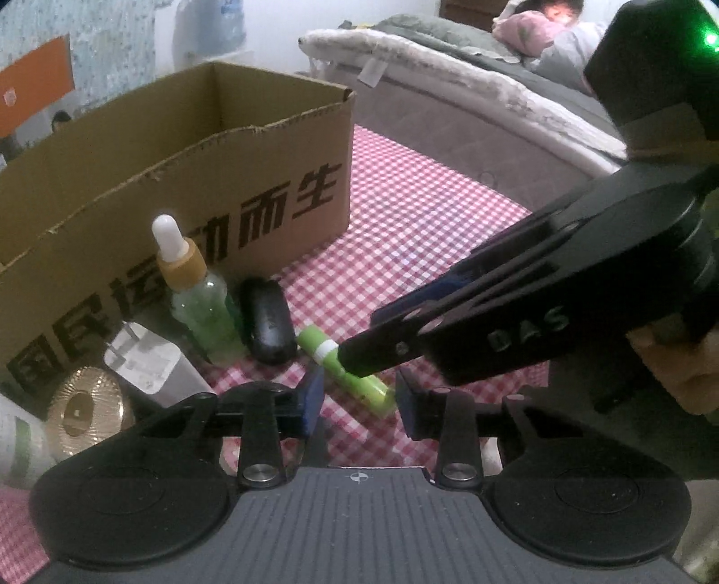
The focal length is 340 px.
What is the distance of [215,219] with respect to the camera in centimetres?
16.2

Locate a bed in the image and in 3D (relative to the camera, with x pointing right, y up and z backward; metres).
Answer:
[472,90], at (0.183, 0.348, -0.466)

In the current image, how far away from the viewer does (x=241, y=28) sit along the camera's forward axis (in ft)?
3.979

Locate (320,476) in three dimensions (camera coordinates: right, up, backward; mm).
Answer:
(-9, -36, -62)

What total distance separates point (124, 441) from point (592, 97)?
1.042 meters

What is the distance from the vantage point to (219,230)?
16.9cm

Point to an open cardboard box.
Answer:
(180, 180)

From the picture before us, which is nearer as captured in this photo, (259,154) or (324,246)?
(259,154)

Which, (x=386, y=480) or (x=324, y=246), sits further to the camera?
(x=324, y=246)

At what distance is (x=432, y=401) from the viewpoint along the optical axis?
0.340 feet

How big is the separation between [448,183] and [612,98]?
8.83 inches

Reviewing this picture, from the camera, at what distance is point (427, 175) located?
1.062ft

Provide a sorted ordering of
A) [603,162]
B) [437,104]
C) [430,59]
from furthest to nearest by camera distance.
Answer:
[437,104] > [430,59] > [603,162]

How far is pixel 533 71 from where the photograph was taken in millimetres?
699

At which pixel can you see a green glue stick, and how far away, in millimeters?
[366, 391], 169 millimeters

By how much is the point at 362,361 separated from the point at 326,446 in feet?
0.173

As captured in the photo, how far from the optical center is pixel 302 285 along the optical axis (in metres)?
0.226

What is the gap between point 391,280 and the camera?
23.4 centimetres

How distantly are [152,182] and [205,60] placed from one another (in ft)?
5.709

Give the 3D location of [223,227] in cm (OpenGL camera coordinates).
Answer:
(-7.6, 3.9, -17.1)
